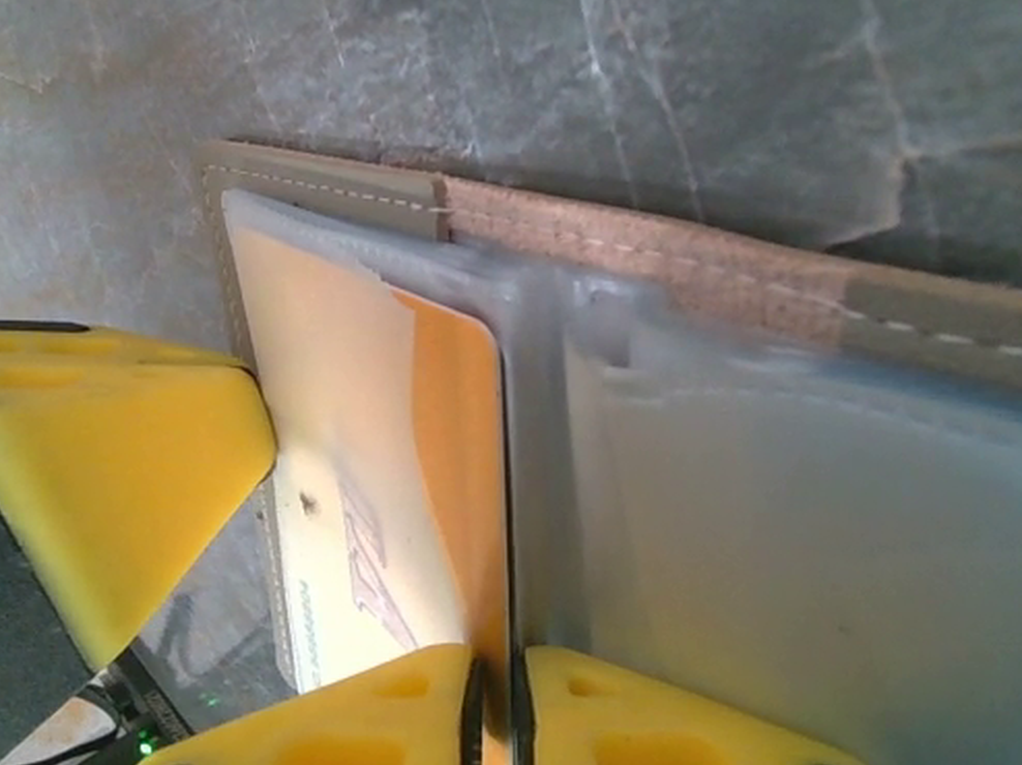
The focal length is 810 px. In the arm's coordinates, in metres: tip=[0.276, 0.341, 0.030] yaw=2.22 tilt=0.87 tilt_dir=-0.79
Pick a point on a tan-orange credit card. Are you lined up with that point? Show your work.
Tan-orange credit card: at (449, 484)
Going straight down, the gripper lands at: (499, 677)
Offset right in the picture ~ -0.011 m
Offset up in the picture ~ 0.021 m
Picture right, in the arm's axes = (cos(yaw), sin(yaw)) = (cos(2.22), sin(2.22)) = (-0.605, 0.797)
Picture up, in the arm's axes = (-sin(yaw), cos(yaw)) = (-0.797, -0.605)
Move = offset right * picture right + offset up * picture up = -0.011 * (-0.605, 0.797) + 0.021 * (-0.797, -0.605) = (-0.010, -0.021) m
Goal = tip + move = (0.276, 0.341) + (-0.010, -0.021) = (0.266, 0.320) m
Distance to move = sqrt((-0.010)**2 + (-0.021)**2) = 0.023 m
Lined up (within 0.02 m)? 0.023 >= 0.02, so no
